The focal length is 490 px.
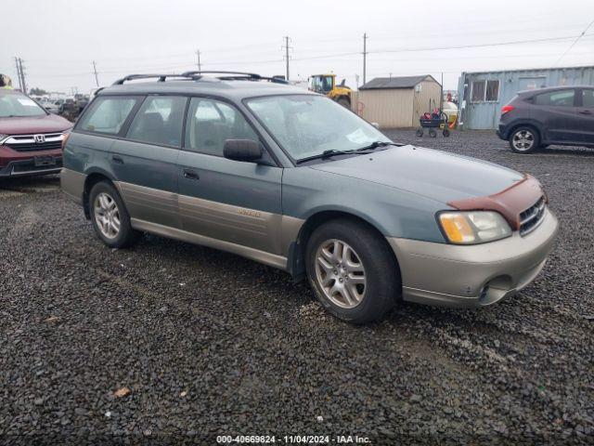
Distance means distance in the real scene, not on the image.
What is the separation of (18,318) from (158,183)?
154 centimetres

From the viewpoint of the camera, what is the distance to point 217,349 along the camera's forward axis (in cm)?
312

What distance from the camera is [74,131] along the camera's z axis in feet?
17.6

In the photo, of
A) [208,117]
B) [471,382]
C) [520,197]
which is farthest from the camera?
[208,117]

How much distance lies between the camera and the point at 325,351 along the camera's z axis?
309 cm

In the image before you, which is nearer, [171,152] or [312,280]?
[312,280]

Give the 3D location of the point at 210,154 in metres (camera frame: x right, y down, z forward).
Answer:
(-0.72, -0.56, 4.01)

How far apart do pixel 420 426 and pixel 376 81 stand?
27.7 m

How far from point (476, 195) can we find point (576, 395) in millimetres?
1254

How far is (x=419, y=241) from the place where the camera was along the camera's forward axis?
2994 mm

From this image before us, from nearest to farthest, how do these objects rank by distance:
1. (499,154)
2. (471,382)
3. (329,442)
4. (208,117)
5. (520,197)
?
(329,442), (471,382), (520,197), (208,117), (499,154)

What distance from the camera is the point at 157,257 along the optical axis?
15.9 feet

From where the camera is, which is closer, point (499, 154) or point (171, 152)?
point (171, 152)

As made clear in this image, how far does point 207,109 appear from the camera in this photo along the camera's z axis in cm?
414

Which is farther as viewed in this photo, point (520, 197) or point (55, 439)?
point (520, 197)

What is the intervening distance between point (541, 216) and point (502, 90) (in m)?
19.3

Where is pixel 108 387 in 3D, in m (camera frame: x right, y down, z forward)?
(-1.07, 0.93, 2.75)

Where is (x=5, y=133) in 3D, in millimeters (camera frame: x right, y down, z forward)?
(-4844, -1486, 8062)

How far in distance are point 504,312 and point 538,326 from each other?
0.26 metres

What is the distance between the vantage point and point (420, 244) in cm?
299

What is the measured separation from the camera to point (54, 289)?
4.12 m

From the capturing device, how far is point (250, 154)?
3.56m

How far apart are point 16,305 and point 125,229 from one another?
1.30 m
